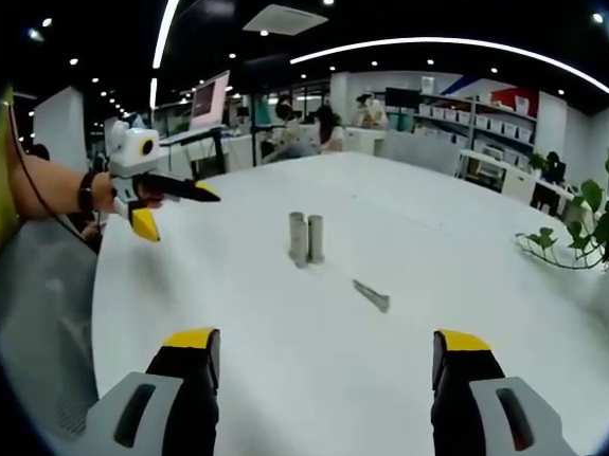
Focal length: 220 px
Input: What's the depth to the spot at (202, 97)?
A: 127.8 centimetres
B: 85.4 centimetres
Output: B
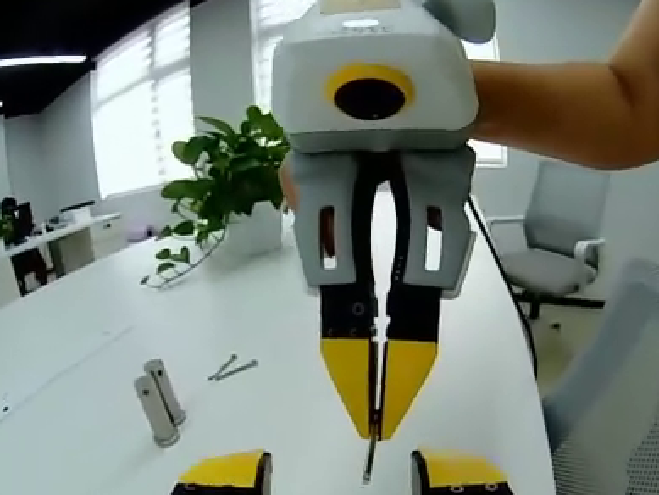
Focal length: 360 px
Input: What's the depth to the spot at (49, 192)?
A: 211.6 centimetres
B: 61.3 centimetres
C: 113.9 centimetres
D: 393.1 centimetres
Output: D
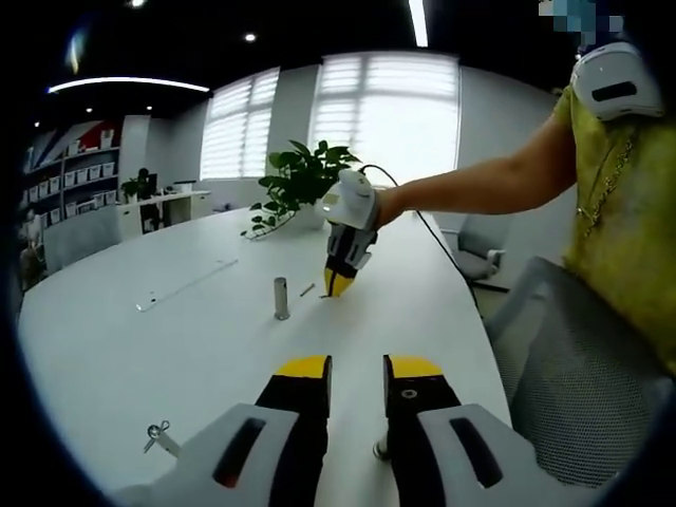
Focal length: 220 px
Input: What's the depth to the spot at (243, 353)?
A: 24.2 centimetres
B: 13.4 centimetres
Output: A
